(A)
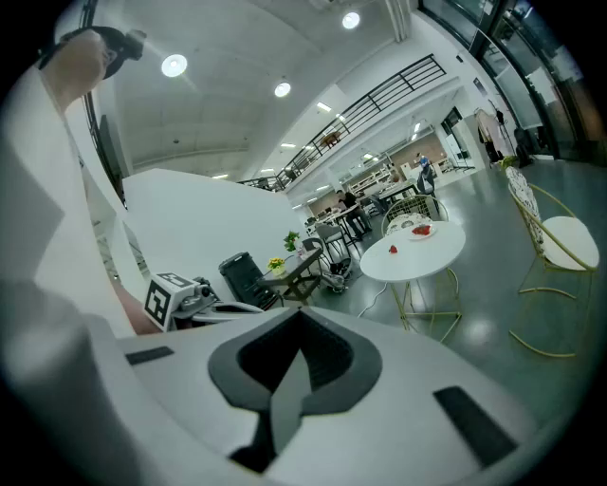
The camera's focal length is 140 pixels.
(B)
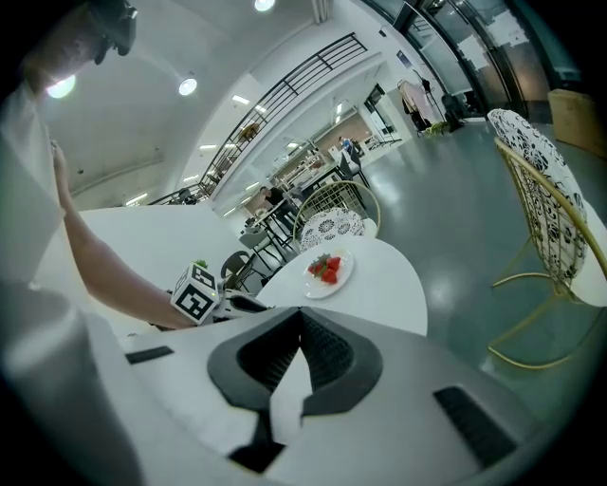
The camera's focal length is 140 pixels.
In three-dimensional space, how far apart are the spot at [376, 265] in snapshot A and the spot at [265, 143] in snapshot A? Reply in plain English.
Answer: The spot at [376, 265] in snapshot A and the spot at [265, 143] in snapshot A sit about 6.48 meters from each other.
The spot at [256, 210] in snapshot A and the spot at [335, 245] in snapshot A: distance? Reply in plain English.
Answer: Measured in 3D, the distance from the spot at [256, 210] in snapshot A to the spot at [335, 245] in snapshot A is 2.19 meters.
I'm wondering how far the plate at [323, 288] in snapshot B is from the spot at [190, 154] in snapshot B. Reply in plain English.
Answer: The distance of the spot at [190, 154] in snapshot B from the plate at [323, 288] in snapshot B is about 6.45 meters.
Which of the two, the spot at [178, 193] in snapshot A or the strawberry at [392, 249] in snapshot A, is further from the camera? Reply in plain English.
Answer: For the spot at [178, 193] in snapshot A versus the strawberry at [392, 249] in snapshot A, the deeper object is the spot at [178, 193] in snapshot A.
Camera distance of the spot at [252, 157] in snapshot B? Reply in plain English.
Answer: The spot at [252, 157] in snapshot B lies at roughly 4.20 meters from the camera.
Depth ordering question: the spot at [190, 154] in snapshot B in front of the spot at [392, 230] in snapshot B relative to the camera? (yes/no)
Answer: no
